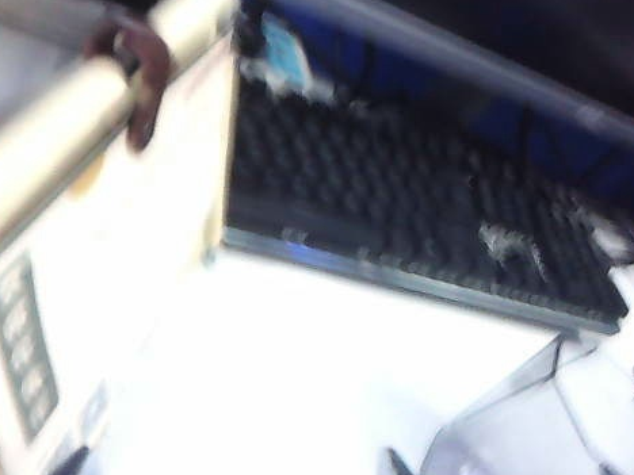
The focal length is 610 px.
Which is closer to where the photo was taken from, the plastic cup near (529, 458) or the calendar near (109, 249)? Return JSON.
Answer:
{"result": "calendar"}
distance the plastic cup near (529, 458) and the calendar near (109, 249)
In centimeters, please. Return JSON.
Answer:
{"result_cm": 20.8}
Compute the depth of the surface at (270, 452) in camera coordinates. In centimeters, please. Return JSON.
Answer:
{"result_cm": 29.1}
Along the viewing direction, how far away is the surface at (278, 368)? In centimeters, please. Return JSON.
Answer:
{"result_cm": 32.4}
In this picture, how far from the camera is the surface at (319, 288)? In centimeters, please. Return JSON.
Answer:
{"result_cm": 37.9}
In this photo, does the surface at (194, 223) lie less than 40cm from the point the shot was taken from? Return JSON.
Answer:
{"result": true}
